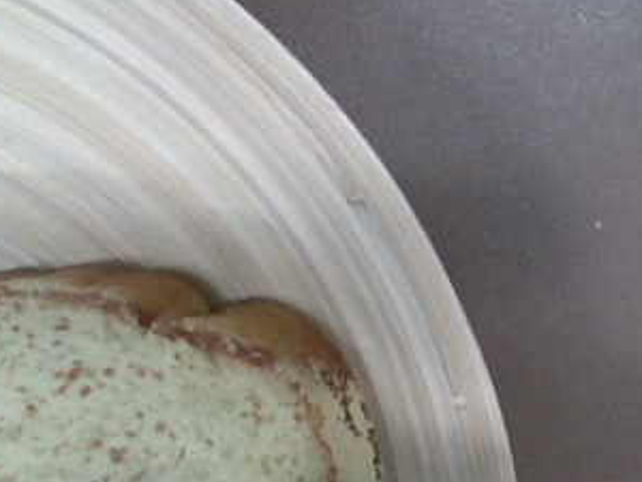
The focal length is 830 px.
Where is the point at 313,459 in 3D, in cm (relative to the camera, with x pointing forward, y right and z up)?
(15.3, -0.1, -4.0)

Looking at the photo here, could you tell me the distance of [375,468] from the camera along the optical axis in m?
0.157

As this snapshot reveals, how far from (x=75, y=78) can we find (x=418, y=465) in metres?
0.099

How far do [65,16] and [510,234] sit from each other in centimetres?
10.5

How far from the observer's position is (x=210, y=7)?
5.79 inches

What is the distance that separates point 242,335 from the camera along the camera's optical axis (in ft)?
0.498

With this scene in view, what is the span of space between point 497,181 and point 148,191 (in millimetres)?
78

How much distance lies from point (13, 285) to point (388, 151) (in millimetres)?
84

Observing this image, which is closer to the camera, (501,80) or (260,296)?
(260,296)

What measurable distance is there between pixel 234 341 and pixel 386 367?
1.16 inches

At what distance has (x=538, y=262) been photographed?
191 millimetres

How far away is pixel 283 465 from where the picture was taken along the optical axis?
6.04 inches

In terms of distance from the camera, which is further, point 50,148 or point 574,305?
point 574,305

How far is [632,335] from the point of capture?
0.191 metres

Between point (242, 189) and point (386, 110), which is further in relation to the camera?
point (386, 110)

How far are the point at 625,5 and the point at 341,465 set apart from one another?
0.118 metres

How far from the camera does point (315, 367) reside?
0.152 m

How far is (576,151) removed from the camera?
18.7cm

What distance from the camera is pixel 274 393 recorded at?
15.1cm

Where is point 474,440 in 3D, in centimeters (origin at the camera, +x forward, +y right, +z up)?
(15.5, 2.9, -3.8)

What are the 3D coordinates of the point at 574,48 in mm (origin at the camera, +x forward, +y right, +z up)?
(184, 58, 44)
